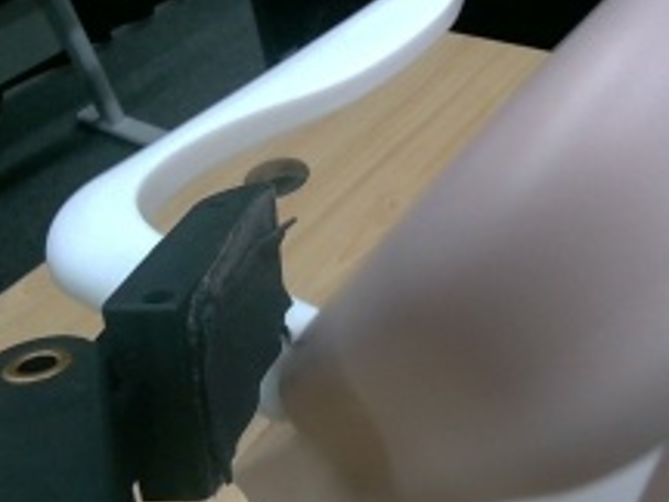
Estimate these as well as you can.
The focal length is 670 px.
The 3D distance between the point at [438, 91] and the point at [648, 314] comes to 20.7 in.
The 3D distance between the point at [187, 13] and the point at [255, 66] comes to 20.9 in.
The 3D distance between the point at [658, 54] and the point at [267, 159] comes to 19.0 in.
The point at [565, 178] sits 2.6 in from the camera.
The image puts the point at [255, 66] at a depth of 81.1 in.
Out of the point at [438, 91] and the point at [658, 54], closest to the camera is the point at [658, 54].
